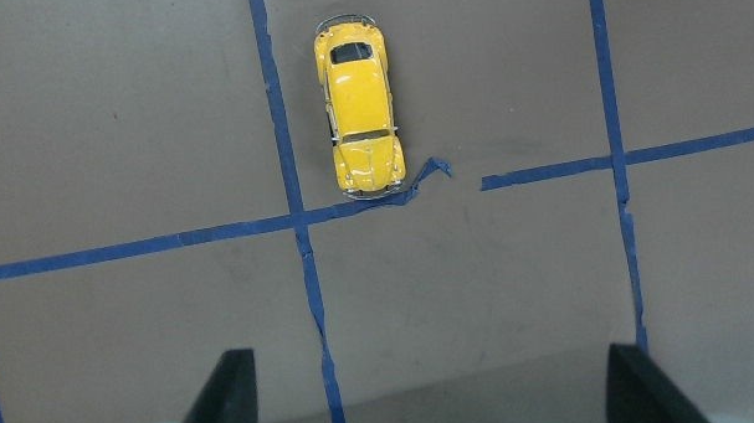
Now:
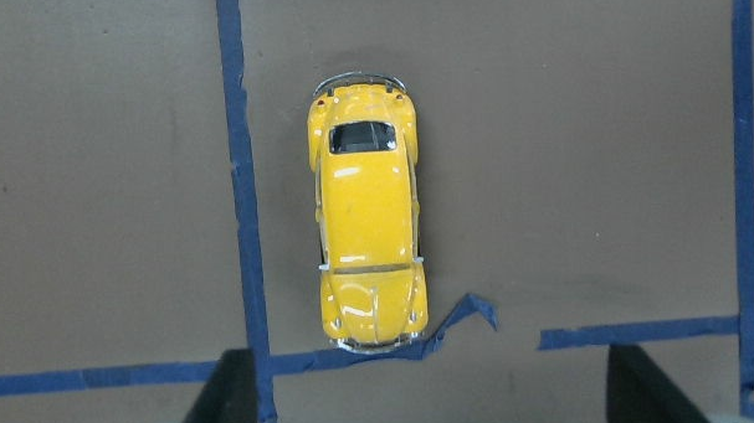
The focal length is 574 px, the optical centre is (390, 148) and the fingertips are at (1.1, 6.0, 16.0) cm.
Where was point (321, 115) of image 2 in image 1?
[322, 44]
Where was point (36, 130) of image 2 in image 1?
[133, 74]
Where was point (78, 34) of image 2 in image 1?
[155, 7]
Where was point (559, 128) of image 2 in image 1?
[479, 41]
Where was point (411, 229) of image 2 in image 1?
[388, 109]
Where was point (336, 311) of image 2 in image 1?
[346, 172]
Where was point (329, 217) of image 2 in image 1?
[336, 106]
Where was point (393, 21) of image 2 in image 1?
out of view
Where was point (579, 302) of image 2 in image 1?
[504, 156]
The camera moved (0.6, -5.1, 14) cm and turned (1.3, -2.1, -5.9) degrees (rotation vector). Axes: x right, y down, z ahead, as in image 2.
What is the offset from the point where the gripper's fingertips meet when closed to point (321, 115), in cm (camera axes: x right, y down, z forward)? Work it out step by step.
Match in image 1: (322, 44)
Lens distortion: small
Corrected for the turn = (322, 44) rotated by (-1.3, 2.1, 5.9) degrees = (354, 52)
Parallax in y = 52 − 115 = -63 px
Pixels from centre = 52 − 148 = -96 px
Depth = (focal length × move down − pixels from centre × move ahead) ÷ parallax = (574 × (-5.1) − (-96) × 14) ÷ (-63) = (-2927.4 − (-1344)) ÷ (-63) = -1583.4 ÷ (-63) = 25.1 cm
Right of the camera = (x − centre x) × depth ÷ focal length = (321 − 390) × 25.1 ÷ 574 = -3.0 cm
Down from the camera = (y − centre y) × depth ÷ focal length = (115 − 148) × 25.1 ÷ 574 = -1.4 cm
Offset = (right, down, depth) − fingertips = (-3.0, -1.4, 25.1) − (1.1, 6.0, 16.0) = (-4.1, -7.4, 9.1) cm
If I closed now, would that point be between the fingertips? no
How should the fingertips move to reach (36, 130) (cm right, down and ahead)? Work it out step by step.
Match in image 1: (133, 74)
Lens distortion: small
Corrected for the turn = (133, 74) rotated by (-1.3, 2.1, 5.9) degrees = (167, 64)
Parallax in x = 167 − 36 = 131 px
Pixels from centre = 167 − 390 = -223 px
Depth = (focal length × move right − pixels from centre × move ahead) ÷ parallax = (574 × 0.6 − (-223) × 14) ÷ 131 = (344.4 − (-3122)) ÷ 131 = 3466.4 ÷ 131 = 26.5 cm
Right of the camera = (x − centre x) × depth ÷ focal length = (36 − 390) × 26.5 ÷ 574 = -16.3 cm
Down from the camera = (y − centre y) × depth ÷ focal length = (130 − 148) × 26.5 ÷ 574 = -0.8 cm
Offset = (right, down, depth) − fingertips = (-16.3, -0.8, 26.5) − (1.1, 6.0, 16.0) = (-17.4, -6.8, 10.5) cm
If I closed now, would that point be between the fingertips? no
